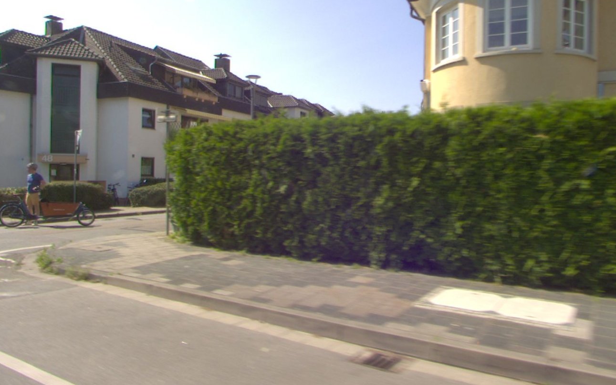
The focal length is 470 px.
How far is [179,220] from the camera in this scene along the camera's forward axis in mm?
10138

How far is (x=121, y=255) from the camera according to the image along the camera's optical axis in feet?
28.0

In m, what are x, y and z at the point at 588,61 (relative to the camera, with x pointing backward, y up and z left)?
(-11.96, 3.36, -7.47)

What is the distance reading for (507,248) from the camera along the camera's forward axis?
637cm

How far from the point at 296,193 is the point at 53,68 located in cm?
2395

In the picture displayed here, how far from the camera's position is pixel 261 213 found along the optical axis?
871cm

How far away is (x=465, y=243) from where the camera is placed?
669 cm

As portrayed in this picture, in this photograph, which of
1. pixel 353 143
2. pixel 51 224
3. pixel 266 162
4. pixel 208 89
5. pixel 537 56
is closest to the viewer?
pixel 353 143

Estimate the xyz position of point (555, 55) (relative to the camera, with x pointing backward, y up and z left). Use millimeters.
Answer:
(-11626, 3403, -6389)

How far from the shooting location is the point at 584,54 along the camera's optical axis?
11.7m

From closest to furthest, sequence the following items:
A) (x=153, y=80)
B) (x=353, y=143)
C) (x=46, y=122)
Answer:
(x=353, y=143) → (x=46, y=122) → (x=153, y=80)

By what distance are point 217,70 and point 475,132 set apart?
32797 mm

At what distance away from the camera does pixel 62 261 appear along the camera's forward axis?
805cm

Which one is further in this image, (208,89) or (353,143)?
(208,89)

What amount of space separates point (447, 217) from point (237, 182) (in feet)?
13.5

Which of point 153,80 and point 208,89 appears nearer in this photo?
point 153,80

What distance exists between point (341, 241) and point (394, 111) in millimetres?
2291

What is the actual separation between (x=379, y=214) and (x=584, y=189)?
290 cm

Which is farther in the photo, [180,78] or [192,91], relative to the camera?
[180,78]

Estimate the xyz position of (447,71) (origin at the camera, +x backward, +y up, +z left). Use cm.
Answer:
(-1322, 337, -405)

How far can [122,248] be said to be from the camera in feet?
30.7

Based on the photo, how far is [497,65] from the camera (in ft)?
39.3

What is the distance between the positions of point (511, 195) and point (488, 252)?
0.84 m
